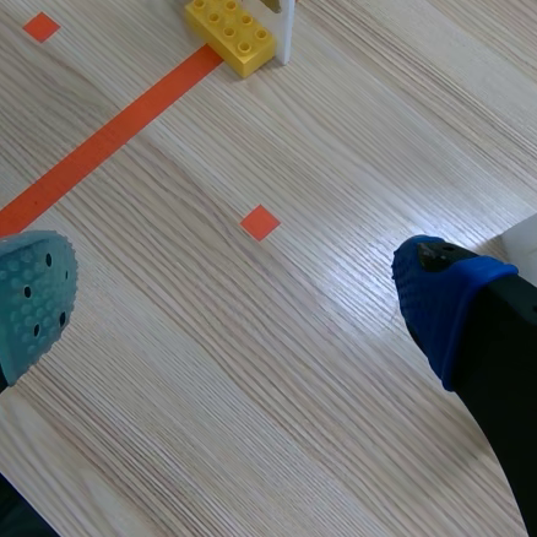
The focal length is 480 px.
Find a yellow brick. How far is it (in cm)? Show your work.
Location: (216, 16)
Opposite edges: (212, 48), (247, 13)
Span in pixels = sqrt((247 - 212)**2 + (48 - 13)**2) = 49 px
Real span ~ 3.5 cm
Depth = focal length * real span / span in pixels = 480 * 3.5 / 49 = 34.3 cm
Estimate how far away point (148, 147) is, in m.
0.334
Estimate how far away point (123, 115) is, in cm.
33.9
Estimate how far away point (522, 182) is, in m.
0.360
